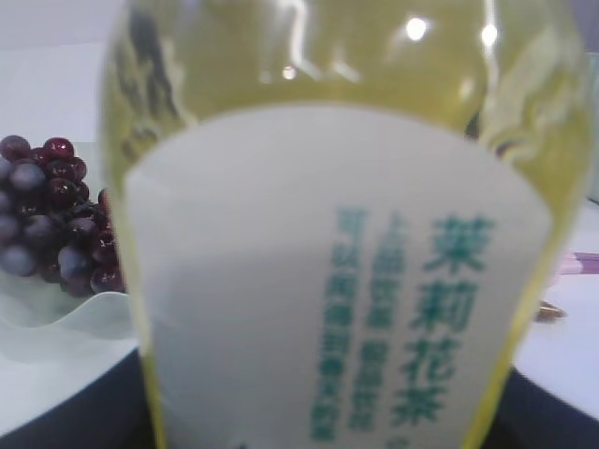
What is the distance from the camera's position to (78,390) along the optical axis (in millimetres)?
254

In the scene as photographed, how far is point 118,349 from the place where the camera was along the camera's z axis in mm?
279

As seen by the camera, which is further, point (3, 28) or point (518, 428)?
point (3, 28)

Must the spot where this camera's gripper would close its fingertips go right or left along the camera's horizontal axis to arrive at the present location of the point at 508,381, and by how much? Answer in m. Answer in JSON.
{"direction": "right", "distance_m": 0.034}

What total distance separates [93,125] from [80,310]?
12.94 inches

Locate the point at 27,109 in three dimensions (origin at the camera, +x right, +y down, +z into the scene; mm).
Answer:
(-327, -120, 558)

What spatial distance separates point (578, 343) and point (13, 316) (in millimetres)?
358

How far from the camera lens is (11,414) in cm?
24.3

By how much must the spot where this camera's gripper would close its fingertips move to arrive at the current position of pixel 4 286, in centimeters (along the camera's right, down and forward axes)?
(-19.0, 1.7, 17.4)

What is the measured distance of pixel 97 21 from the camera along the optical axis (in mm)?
739

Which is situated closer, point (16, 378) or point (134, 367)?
point (134, 367)

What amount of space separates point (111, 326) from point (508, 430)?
0.271 m

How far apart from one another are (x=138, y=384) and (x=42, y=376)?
0.749ft

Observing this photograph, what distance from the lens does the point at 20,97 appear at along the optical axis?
1.930ft

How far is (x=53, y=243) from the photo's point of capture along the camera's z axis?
0.921ft

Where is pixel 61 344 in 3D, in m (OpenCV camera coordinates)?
(-0.145, 0.082, 0.282)

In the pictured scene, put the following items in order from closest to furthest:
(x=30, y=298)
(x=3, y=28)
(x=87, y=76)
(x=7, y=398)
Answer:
(x=7, y=398) → (x=30, y=298) → (x=87, y=76) → (x=3, y=28)

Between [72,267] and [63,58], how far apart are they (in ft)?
1.839

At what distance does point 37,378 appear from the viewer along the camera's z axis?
0.858 ft

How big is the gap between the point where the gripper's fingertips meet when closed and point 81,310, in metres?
0.187

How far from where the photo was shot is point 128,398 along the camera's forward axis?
74 mm

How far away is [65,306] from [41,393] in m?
0.057

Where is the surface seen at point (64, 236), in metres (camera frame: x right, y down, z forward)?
(-0.143, 0.016, 0.280)

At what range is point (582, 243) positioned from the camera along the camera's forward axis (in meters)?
0.372

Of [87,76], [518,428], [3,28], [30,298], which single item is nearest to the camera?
[518,428]

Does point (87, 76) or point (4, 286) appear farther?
point (87, 76)

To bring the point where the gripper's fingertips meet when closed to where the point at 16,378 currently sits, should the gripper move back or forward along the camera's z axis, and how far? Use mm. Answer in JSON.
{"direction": "forward", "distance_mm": 141}
